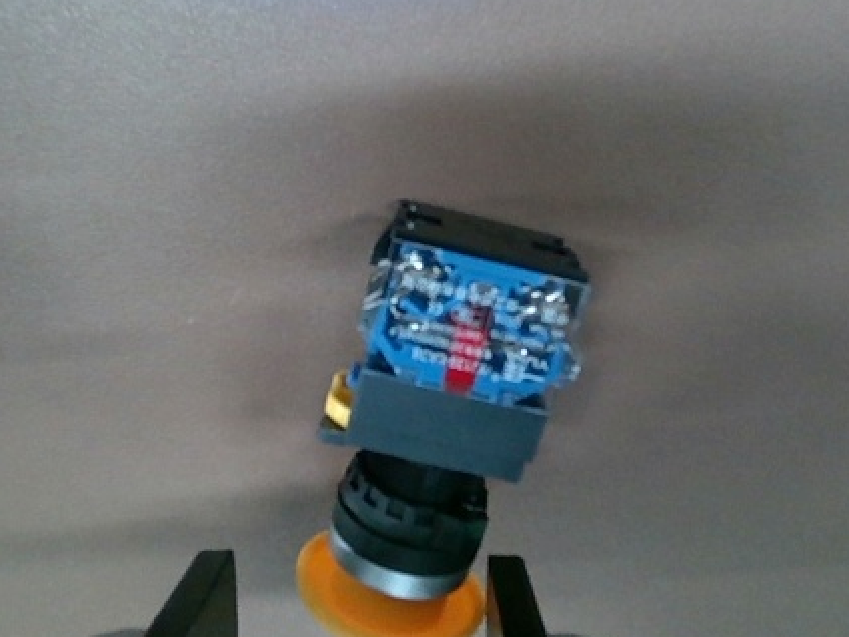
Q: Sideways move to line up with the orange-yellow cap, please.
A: Right 0.4 cm.
